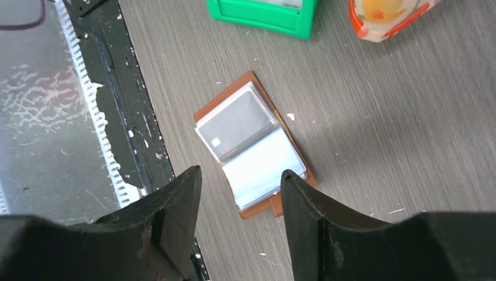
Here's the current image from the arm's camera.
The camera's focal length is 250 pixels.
fingertip distance (the card holder at (271, 203)): 6.2 in.
